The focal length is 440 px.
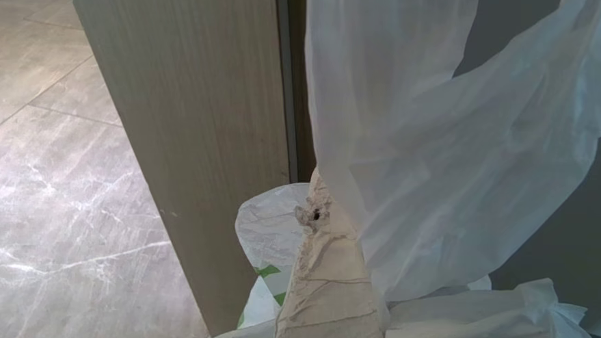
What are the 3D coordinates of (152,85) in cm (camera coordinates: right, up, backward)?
(-13.3, 7.5, -40.9)

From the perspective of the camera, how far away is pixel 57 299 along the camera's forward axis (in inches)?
33.81

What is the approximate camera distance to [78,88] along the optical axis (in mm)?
1381

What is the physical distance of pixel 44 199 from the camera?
1051 mm

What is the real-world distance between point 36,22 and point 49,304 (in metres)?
1.27

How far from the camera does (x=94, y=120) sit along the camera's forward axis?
1264 millimetres

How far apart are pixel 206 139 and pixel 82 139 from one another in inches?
35.89

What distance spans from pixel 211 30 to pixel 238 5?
34 millimetres

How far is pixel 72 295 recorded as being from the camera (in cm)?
86.2

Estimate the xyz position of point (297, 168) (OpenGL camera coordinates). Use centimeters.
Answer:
(-0.2, 0.0, -43.1)

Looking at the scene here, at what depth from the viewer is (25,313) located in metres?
0.84

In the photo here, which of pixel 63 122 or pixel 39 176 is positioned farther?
pixel 63 122

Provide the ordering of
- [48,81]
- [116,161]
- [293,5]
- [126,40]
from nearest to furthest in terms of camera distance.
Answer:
[293,5] → [126,40] → [116,161] → [48,81]

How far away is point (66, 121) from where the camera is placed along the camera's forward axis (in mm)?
1262

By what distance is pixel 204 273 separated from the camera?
62.1 cm

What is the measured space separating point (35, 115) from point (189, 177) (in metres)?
1.03

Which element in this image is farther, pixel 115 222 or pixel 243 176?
pixel 115 222

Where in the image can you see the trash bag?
[447, 144]
